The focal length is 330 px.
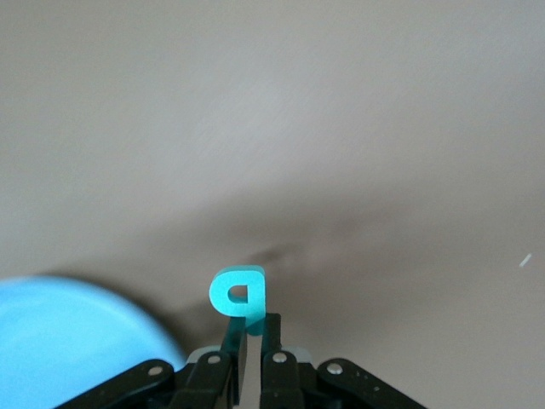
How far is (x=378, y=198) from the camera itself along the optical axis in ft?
0.745

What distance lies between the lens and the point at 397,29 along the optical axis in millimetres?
216

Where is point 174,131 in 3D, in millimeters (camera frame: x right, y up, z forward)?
(-66, 50, 216)

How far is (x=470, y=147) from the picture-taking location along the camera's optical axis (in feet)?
0.744

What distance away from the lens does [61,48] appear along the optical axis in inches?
8.18

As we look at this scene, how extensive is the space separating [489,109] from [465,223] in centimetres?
8.0

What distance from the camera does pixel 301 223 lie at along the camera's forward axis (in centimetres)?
22.6

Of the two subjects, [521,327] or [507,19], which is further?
[521,327]

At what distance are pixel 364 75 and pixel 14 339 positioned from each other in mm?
293

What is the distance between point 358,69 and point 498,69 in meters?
0.096

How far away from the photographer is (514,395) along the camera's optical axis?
0.247m

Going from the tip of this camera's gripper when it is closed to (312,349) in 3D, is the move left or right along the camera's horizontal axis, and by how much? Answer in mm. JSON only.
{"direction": "right", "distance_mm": 37}

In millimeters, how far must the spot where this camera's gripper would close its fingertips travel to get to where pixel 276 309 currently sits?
69

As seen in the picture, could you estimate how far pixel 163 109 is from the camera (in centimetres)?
21.5

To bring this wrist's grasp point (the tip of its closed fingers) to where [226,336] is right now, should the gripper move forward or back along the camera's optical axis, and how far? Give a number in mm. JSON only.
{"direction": "back", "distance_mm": 26}

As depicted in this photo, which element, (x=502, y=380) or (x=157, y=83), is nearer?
(x=157, y=83)

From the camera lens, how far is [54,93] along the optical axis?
210mm

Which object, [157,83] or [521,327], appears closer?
[157,83]

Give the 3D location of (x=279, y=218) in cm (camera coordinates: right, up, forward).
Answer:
(0.3, -0.7, 22.5)

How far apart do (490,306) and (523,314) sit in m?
0.027

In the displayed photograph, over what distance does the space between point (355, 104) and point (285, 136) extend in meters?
0.052

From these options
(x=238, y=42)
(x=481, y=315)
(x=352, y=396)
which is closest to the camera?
(x=352, y=396)

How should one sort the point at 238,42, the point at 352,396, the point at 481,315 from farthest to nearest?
the point at 481,315
the point at 238,42
the point at 352,396

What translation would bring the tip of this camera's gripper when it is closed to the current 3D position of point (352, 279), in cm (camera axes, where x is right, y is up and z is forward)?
(6.4, 1.2, 6.8)

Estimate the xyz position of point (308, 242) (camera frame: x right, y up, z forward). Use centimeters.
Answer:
(2.3, -2.4, 22.8)

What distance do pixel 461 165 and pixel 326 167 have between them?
0.310ft

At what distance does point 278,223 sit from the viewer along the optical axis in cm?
22.6
